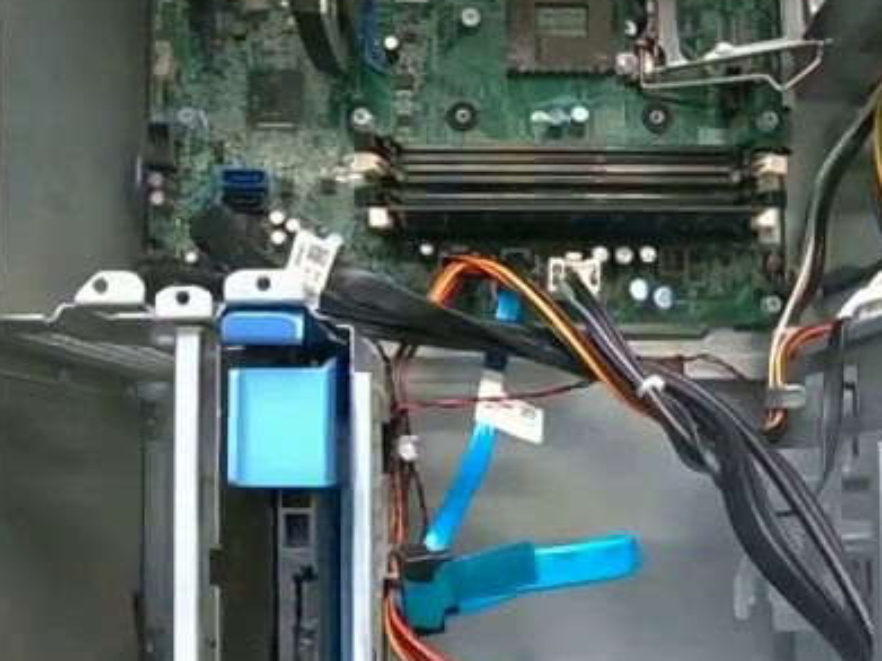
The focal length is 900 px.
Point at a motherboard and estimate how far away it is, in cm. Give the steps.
Pixel: (400, 66)
Edge pixels: (152, 106), (783, 106)
Apparent size = 783 - 152 = 631 px
True size ≈ 24.2 cm
Depth = focal length * true size / apparent size = 900 * 24.2 / 631 = 34.5 cm
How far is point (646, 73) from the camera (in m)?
0.340
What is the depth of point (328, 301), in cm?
27.4
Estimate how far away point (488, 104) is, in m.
0.343
